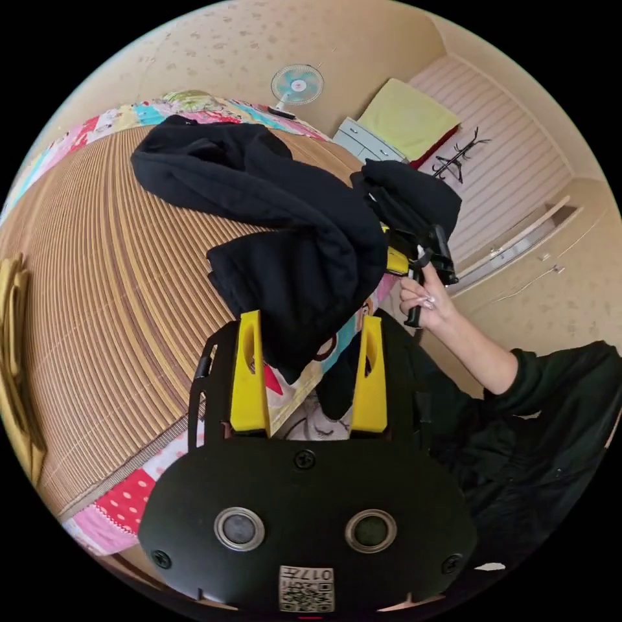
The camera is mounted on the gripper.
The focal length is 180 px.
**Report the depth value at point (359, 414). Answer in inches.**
Approximately 2.6in

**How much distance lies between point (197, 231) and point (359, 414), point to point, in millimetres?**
Approximately 277mm

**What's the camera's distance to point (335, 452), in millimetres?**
Approximately 48mm

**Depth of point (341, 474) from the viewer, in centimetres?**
Approximately 4.2cm

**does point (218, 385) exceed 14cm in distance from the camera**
No

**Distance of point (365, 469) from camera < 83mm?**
Yes

